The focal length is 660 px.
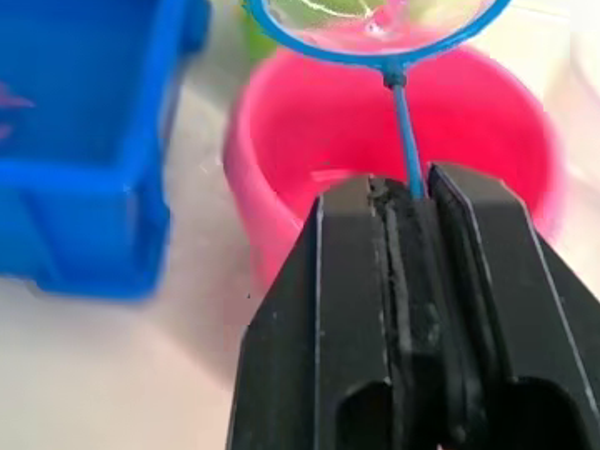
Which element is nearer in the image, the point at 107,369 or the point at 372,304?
the point at 372,304

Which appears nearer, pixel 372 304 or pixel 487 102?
pixel 372 304

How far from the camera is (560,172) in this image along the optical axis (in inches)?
8.43

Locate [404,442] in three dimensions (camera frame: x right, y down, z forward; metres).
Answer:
(0.010, 0.021, 0.063)

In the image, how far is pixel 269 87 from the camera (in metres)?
0.226

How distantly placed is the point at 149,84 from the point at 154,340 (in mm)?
94

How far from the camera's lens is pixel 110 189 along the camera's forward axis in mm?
203

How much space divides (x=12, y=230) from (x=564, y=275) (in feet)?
0.664

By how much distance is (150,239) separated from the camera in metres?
0.252

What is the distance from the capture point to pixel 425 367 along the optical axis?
61mm

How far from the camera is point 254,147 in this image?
223 mm

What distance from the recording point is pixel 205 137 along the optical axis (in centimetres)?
30.0

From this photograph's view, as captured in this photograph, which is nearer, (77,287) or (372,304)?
(372,304)

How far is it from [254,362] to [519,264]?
2.8cm

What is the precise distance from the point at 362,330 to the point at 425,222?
1.9 cm

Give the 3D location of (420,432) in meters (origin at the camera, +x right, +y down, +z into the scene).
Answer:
(0.012, 0.020, 0.063)

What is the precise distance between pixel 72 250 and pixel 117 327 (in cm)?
3.5

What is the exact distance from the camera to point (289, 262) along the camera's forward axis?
70 mm

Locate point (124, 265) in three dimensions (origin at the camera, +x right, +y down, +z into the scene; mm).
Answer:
(-63, 15, 243)

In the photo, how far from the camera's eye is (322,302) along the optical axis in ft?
0.208
